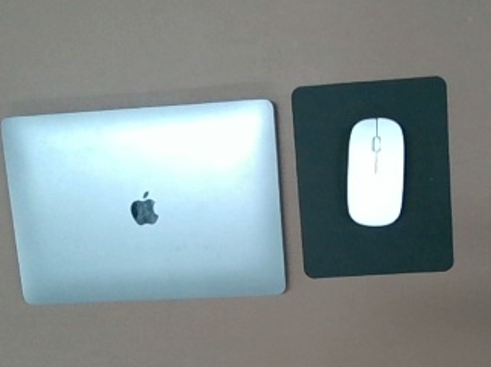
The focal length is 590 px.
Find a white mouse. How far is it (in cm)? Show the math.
Position in the image: (376, 145)
Endpoints: (376, 118), (376, 225)
Size in pixels = 225 - 118 = 107 px
Physical size ~ 11.2 cm
Distance = focal length * physical size / size in pixels = 590 * 11.2 / 107 = 61.8 cm
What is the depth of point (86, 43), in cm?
63.1
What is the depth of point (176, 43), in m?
0.626
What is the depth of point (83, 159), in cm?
64.3
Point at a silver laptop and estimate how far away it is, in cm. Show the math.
Position in the image: (151, 203)
Endpoints: (12, 215), (279, 196)
Size in pixels = sqrt((279 - 12)**2 + (215 - 196)**2) = 268 px
Physical size ~ 30.5 cm
Distance = focal length * physical size / size in pixels = 590 * 30.5 / 268 = 67.1 cm
